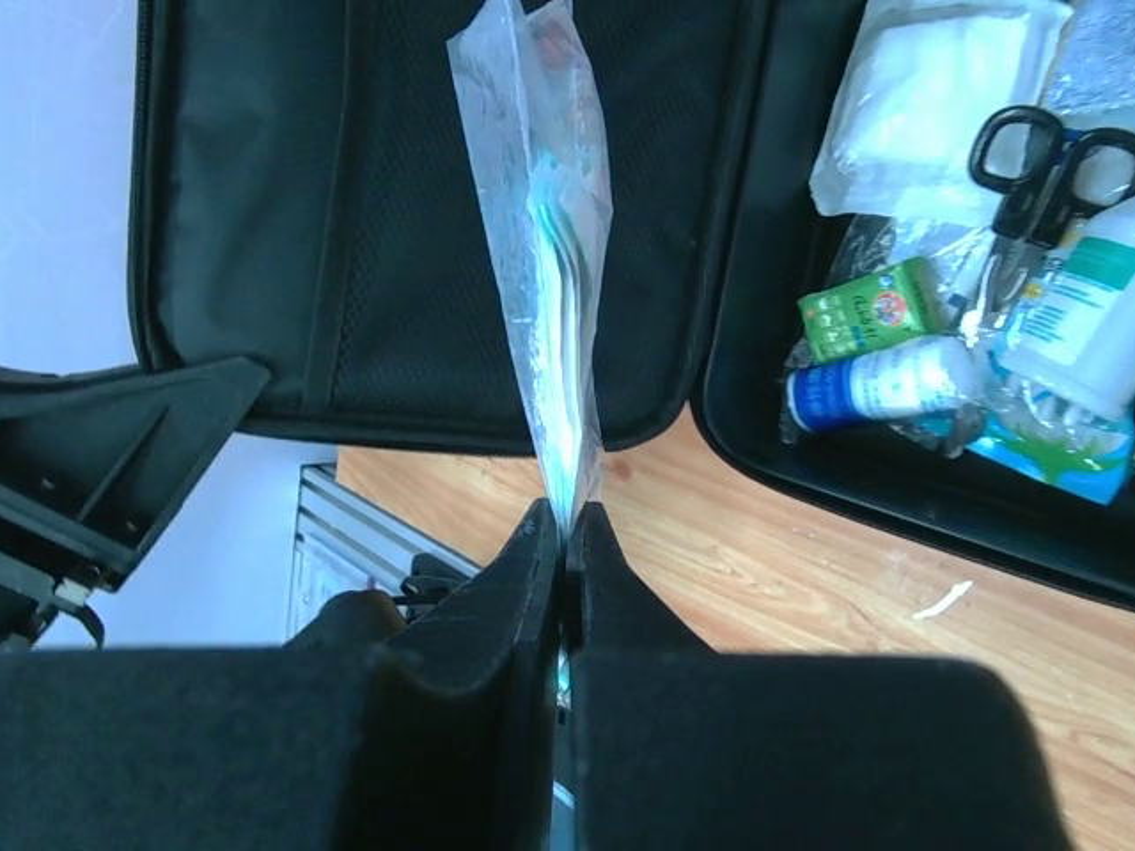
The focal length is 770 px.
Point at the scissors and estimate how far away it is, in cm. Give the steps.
Pixel: (1043, 202)
Endpoints: (974, 145), (1060, 242)
Apparent span = √((1060 − 974)² + (242 − 145)²) = 130 px
Actual span ≈ 5.1 cm
Depth = focal length × actual span / apparent span = 770 × 5.1 / 130 = 30.2 cm
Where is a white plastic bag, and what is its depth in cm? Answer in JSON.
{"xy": [522, 70], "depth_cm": 12.9}
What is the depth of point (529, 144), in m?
0.13
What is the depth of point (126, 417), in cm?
23.9
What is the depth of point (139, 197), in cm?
21.4
